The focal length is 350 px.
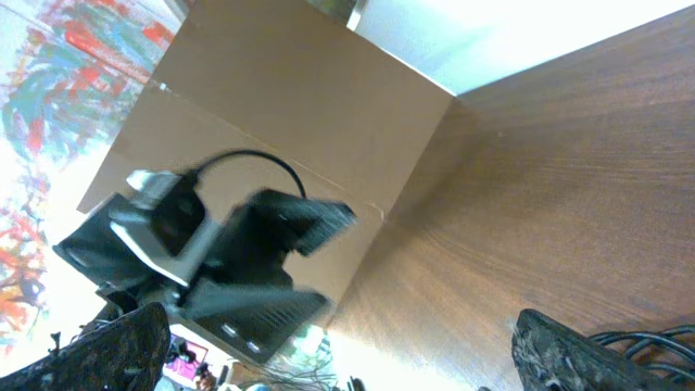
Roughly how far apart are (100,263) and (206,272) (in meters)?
0.086

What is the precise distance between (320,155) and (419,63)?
1.230 ft

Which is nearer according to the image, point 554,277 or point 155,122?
point 554,277

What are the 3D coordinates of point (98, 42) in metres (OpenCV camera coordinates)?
(-1.581, -0.979, 2.242)

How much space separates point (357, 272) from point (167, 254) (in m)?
0.870

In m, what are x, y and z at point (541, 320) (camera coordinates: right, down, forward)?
(0.047, 0.030, 0.084)

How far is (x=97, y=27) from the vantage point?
7.331 feet

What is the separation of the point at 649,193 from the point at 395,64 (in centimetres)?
77.2

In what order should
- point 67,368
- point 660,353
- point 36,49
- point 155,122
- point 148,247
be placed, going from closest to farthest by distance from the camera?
point 67,368 < point 148,247 < point 660,353 < point 155,122 < point 36,49

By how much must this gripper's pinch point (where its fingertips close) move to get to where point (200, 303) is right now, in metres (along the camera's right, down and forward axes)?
(-0.088, 0.031, 0.119)

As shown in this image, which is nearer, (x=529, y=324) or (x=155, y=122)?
(x=529, y=324)

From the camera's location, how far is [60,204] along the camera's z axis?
2.251 m

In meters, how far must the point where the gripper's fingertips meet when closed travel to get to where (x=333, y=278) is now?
0.982

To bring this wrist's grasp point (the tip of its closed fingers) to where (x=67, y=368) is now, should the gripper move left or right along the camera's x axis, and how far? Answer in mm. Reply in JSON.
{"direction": "left", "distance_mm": 48}

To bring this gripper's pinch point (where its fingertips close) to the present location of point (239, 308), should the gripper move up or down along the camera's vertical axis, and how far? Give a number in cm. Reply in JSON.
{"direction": "down", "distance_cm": 3.0}

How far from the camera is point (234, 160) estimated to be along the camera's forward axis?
98.0 centimetres

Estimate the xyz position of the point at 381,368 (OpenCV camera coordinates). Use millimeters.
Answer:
(71, 330, 669)

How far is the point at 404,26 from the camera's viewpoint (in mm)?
834

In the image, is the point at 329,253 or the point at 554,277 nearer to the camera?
the point at 554,277

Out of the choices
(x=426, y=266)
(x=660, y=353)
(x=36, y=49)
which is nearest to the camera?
(x=660, y=353)

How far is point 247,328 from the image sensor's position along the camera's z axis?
0.215 m

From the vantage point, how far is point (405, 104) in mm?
1032

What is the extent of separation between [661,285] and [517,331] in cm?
32.6

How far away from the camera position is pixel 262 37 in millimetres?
966

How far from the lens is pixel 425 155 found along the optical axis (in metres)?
1.029

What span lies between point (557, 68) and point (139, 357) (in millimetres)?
752

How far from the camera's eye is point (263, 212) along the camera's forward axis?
0.267 metres
